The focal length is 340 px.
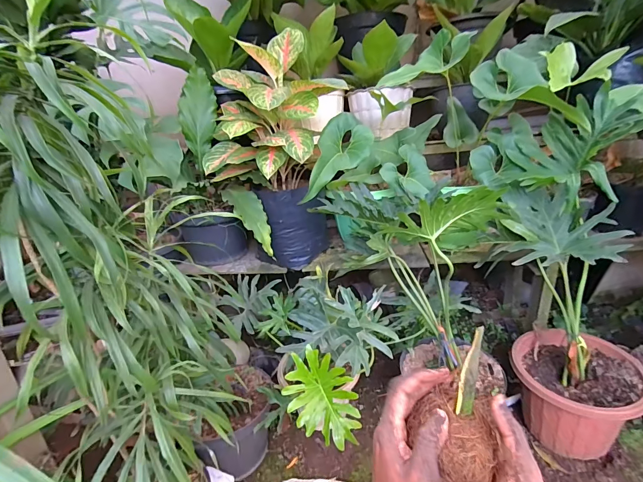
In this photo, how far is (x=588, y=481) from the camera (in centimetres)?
83.2

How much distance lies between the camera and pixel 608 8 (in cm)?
113.4

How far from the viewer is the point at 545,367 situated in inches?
36.92

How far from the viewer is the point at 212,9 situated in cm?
148.7

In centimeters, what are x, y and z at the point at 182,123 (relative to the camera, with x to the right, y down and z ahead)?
(-43.9, -37.3, 106.9)

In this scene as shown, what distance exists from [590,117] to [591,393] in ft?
2.174

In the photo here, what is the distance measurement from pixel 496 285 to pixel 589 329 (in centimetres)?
38.5

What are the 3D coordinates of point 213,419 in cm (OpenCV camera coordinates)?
(-20.6, 34.2, 64.9)

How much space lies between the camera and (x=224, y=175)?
951 millimetres

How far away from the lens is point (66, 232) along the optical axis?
1.303 ft

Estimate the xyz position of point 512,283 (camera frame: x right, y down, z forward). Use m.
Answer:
(0.812, 0.181, 1.436)

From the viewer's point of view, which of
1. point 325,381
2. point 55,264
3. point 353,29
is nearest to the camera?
point 55,264

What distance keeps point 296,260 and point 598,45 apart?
4.387 feet

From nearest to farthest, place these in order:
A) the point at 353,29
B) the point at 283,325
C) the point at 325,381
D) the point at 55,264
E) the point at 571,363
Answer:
the point at 55,264 < the point at 325,381 < the point at 283,325 < the point at 571,363 < the point at 353,29

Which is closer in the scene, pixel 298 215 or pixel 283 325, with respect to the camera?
pixel 283 325

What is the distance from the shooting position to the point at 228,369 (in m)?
0.621

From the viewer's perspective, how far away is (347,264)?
918 mm

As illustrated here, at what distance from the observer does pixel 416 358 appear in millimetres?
1001

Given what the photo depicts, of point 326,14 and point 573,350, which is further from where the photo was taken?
point 326,14

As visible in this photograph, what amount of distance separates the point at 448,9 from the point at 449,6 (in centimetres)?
1.7

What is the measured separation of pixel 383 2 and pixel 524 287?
1.289 meters

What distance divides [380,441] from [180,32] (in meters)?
1.264

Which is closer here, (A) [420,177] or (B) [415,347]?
(A) [420,177]
